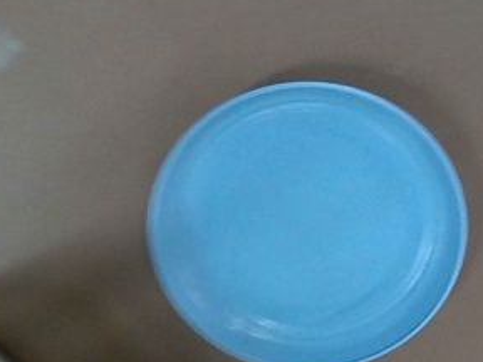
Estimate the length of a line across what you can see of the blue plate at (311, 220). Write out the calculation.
Real size ≈ 20.1 cm
Opposite edges: (148, 227), (467, 227)
Apparent size = 467 − 148 = 319 px
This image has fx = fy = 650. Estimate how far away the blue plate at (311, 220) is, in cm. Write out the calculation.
Distance = focal length × real size / apparent size = 650 × 20.1 / 319 = 41.0 cm
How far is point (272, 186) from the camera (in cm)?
41.4
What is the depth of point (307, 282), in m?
0.442
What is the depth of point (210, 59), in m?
0.393
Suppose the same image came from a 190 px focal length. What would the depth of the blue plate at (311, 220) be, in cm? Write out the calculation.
Distance = focal length × real size / apparent size = 190 × 20.1 / 319 = 12.0 cm
